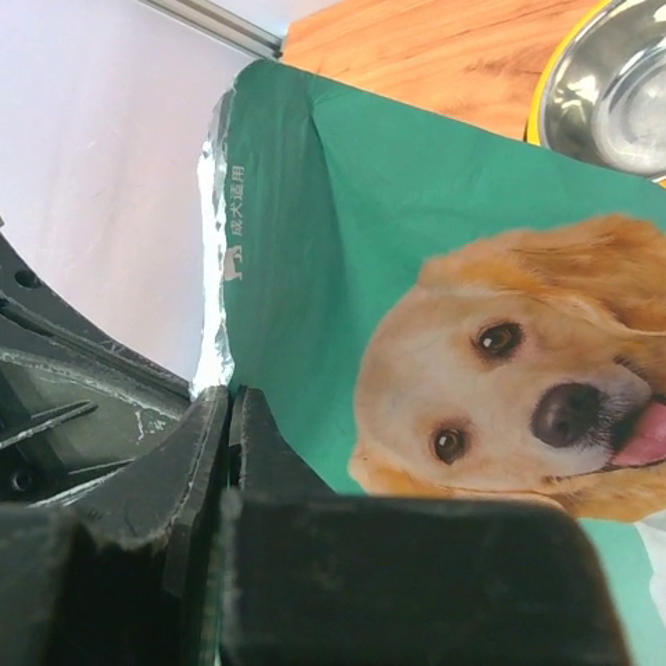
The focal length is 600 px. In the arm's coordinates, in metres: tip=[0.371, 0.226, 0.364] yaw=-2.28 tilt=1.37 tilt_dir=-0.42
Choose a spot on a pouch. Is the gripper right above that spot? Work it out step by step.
Pouch: at (500, 347)
Spot straight below the gripper: (410, 429)
Offset right in the picture ≈ 0.029 m
Offset up in the picture ≈ 0.021 m
Picture right, in the arm's axes = (cos(yaw), sin(yaw)) = (cos(-2.28), sin(-2.28)) = (-0.651, -0.759)
Picture up, in the arm's axes = (-sin(yaw), cos(yaw)) = (0.759, -0.651)
Move = offset right · picture right + offset up · picture up = 0.029 · (-0.651, -0.759) + 0.021 · (0.759, -0.651) = (-0.003, -0.036) m
Goal = tip + move = (0.371, 0.226) + (-0.003, -0.036) = (0.368, 0.190) m
Length of the move = √((-0.003)² + (-0.036)²) = 0.036 m
Lined up (within 0.02 m)? 0.036 ≥ 0.02, so no
